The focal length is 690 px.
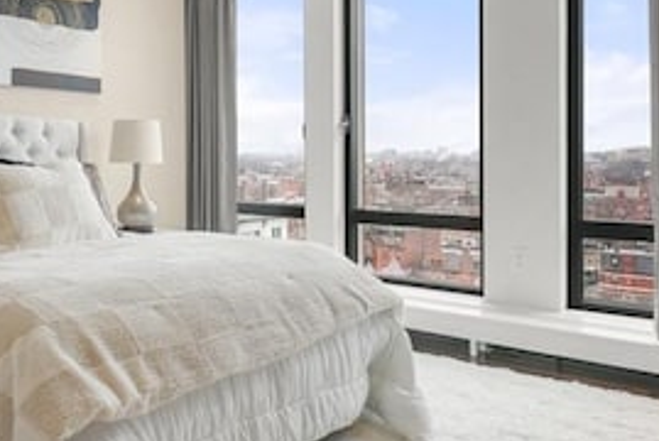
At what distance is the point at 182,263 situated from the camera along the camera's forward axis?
2180 millimetres

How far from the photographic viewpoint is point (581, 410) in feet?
10.2

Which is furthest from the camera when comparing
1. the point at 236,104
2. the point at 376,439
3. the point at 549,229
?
the point at 236,104

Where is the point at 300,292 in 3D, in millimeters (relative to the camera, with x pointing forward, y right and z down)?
(2339, -115, 233)

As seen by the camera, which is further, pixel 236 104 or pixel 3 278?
pixel 236 104

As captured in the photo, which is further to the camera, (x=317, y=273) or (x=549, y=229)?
(x=549, y=229)

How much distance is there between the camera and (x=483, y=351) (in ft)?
12.9

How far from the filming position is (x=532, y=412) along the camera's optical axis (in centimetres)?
304

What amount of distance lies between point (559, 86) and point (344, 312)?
2.05 meters

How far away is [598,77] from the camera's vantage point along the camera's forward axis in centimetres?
387

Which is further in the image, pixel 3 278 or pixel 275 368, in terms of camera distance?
pixel 275 368

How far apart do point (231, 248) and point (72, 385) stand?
1098 mm

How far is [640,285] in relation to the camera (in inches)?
152

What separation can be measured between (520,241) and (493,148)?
0.53m

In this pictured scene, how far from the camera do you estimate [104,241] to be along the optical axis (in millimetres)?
2906

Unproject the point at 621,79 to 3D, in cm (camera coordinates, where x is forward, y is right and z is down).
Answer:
(380, 146, -75)

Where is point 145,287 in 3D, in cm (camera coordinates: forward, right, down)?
(190, -52, 19)

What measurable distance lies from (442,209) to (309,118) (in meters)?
1.05

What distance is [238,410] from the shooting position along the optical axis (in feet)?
6.78

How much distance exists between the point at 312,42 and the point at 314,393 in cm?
286

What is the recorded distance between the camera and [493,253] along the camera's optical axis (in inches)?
160

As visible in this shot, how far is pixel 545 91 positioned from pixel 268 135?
197 centimetres

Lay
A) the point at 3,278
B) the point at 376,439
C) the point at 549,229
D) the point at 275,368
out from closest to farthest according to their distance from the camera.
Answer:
the point at 3,278 < the point at 275,368 < the point at 376,439 < the point at 549,229
